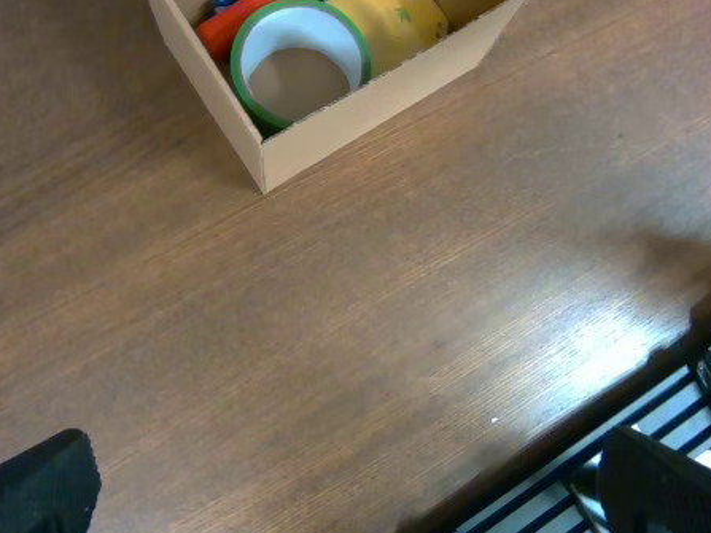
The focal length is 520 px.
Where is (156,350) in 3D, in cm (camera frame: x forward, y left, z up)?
(34.5, 13.3, -5.6)

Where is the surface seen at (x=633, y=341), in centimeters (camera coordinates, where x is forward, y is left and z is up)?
(39.3, -21.4, -5.7)

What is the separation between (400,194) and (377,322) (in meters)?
0.09

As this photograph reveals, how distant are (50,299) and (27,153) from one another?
10.1 centimetres

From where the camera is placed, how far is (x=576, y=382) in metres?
0.38

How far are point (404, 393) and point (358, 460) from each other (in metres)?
0.06

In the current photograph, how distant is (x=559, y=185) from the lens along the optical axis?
39.9 centimetres

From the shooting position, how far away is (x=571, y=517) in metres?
0.35

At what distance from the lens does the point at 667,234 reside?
407 mm

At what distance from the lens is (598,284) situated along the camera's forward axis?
15.52 inches

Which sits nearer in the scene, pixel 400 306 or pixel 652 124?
pixel 400 306

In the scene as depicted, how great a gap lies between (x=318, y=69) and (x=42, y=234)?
223 mm

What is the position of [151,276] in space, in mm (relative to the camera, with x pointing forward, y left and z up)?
(350, 138, -6)

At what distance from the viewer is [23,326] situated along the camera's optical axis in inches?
13.17

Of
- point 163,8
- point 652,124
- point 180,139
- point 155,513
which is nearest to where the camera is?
point 163,8

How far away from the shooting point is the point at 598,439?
0.37 metres

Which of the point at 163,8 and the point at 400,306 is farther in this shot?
the point at 400,306

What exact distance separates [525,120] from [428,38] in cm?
9.7

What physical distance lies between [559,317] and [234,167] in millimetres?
262

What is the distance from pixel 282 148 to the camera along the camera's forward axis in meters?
0.29

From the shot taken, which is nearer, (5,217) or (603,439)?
(5,217)

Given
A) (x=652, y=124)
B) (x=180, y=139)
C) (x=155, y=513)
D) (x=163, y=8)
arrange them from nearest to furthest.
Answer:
(x=163, y=8) → (x=155, y=513) → (x=180, y=139) → (x=652, y=124)

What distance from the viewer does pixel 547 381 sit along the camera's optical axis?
0.38 meters
